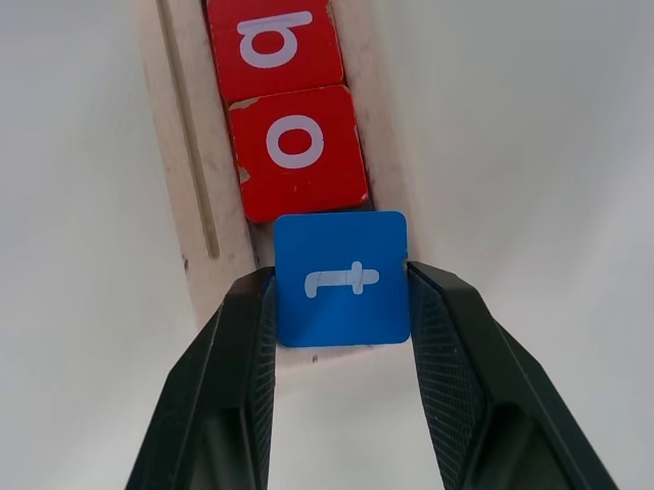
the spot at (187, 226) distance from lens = 12 centimeters.
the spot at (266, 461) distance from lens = 7 centimeters.
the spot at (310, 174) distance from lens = 11 centimeters.
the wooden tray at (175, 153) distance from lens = 12 centimeters.
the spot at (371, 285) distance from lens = 9 centimeters.
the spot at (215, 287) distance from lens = 12 centimeters.
